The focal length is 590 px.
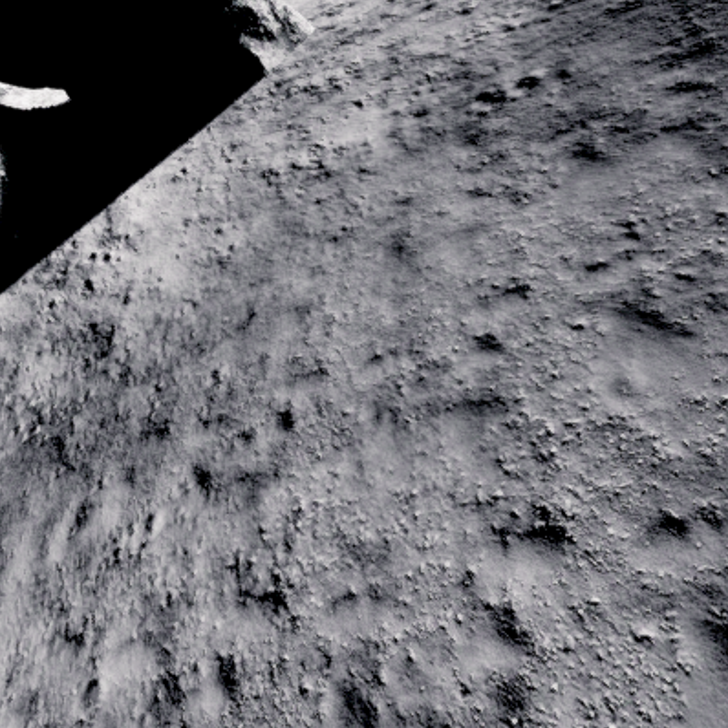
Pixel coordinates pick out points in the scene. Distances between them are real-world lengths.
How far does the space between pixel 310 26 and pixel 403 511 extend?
27737 mm

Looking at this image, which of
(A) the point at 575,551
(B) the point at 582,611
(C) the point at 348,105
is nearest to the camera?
(B) the point at 582,611

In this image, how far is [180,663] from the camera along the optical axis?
8.90 m

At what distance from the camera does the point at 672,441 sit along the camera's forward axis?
6.14 meters

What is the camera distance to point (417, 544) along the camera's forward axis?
7565 mm

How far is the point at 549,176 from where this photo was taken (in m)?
10.4

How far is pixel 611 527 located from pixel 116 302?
55.8 ft

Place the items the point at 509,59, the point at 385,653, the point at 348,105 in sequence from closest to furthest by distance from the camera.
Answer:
the point at 385,653 < the point at 509,59 < the point at 348,105

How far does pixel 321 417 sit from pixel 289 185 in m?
9.55

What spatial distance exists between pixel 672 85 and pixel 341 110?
38.4ft

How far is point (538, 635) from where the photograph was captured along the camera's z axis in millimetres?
5937

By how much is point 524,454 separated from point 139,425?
9.66 metres

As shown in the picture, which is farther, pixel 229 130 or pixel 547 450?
pixel 229 130

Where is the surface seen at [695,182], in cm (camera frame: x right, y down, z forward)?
(495, -271, 804)

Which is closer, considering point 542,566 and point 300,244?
point 542,566

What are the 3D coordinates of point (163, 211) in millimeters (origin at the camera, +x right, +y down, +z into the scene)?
(-7061, -5569, 22059)

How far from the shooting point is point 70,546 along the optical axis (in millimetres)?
12519

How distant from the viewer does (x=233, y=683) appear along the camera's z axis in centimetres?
811

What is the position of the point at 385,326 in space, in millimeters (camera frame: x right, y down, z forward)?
(447, -710, 10837)

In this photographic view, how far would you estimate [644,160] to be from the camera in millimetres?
9023

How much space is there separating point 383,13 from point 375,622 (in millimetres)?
23867

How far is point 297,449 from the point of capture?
10270 mm
